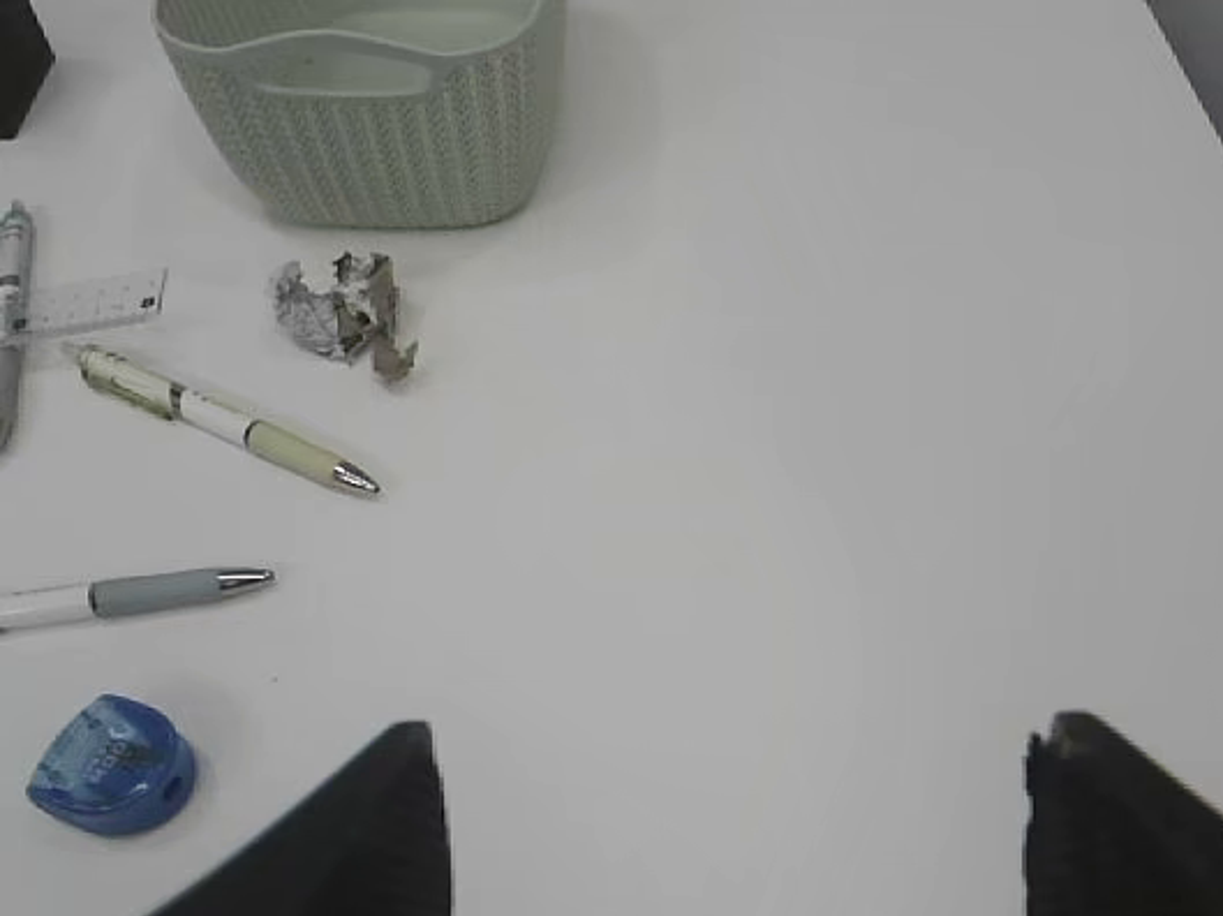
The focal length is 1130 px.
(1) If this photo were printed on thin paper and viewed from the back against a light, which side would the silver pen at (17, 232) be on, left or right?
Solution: right
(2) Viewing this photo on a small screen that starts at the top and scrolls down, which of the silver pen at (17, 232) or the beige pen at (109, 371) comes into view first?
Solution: the silver pen
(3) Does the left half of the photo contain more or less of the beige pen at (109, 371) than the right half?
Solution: more
